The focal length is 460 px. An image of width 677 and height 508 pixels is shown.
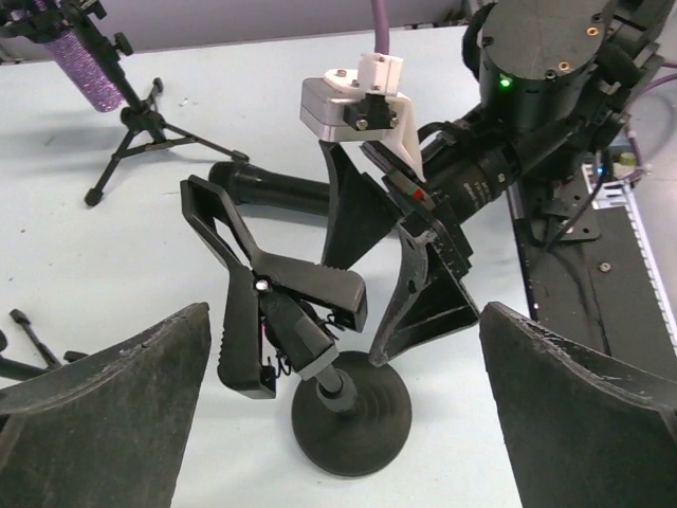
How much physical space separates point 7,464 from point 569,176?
0.518m

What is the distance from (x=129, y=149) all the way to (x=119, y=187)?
49 millimetres

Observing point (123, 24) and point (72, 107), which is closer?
point (72, 107)

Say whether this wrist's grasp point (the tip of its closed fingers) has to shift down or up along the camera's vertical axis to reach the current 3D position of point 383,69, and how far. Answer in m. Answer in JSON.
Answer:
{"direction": "up", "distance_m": 0.110}

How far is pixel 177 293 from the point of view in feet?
1.613

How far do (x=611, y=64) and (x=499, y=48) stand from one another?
4.03 inches

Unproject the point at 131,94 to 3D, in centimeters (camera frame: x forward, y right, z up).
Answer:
(49.2, -22.2, 17.1)

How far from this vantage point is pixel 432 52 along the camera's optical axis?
604 mm

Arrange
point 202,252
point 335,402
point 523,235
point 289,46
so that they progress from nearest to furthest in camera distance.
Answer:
point 335,402, point 523,235, point 202,252, point 289,46

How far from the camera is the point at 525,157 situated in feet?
0.945

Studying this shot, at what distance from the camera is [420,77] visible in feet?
1.926

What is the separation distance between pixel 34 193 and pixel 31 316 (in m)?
0.167

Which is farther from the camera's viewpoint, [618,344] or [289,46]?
[289,46]

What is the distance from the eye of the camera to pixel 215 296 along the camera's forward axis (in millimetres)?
485

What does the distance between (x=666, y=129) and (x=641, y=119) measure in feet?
0.097

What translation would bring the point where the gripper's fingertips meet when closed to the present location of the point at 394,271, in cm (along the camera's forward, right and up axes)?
(32.9, 5.6, 0.1)

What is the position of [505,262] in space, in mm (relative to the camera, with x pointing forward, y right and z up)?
(468, 173, -9)

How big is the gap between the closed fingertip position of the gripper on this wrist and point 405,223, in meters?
0.110

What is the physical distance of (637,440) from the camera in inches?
2.61

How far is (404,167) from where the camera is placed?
0.265 meters

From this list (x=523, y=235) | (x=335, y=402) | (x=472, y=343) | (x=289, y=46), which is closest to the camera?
(x=335, y=402)

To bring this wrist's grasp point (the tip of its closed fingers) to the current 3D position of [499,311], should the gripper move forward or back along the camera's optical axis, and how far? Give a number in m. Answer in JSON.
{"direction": "back", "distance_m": 0.021}

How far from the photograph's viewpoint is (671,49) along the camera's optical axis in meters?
0.563

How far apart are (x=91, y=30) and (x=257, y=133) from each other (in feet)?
0.675

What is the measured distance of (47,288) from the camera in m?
0.511

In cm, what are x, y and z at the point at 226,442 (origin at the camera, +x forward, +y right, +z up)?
(42.2, -10.3, -17.5)

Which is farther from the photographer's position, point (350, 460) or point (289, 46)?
point (289, 46)
